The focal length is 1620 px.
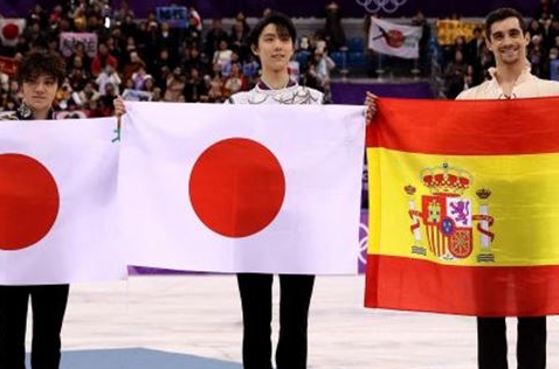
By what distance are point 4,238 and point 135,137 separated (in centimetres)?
85

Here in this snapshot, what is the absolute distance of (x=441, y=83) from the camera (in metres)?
30.8

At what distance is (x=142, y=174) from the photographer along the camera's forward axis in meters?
8.32

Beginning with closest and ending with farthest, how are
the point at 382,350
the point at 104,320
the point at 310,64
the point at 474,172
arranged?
the point at 474,172, the point at 382,350, the point at 104,320, the point at 310,64

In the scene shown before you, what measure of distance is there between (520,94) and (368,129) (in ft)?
2.60

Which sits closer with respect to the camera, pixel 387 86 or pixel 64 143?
pixel 64 143

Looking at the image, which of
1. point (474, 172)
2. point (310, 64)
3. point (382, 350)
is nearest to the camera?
point (474, 172)

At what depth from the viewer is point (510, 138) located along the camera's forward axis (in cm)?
798

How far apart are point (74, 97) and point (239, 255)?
18778 millimetres

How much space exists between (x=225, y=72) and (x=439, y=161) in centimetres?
2097

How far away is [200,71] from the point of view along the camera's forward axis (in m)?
29.6

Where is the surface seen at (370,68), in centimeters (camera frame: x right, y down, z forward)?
(180, -231, 3211)

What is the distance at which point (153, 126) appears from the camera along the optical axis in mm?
8333

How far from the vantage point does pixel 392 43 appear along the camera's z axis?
31.7m

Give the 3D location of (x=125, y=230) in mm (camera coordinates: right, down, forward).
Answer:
(-790, 237, 8298)

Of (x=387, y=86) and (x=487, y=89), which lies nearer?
(x=487, y=89)

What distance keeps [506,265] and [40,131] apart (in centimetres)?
244

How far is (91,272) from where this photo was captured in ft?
26.8

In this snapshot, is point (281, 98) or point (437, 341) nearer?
point (281, 98)

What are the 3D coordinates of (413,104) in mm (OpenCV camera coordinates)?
(680, -407, 8202)

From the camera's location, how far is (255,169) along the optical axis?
8.19 metres

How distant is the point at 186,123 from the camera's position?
327 inches

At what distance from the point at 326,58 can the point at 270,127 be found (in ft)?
71.1
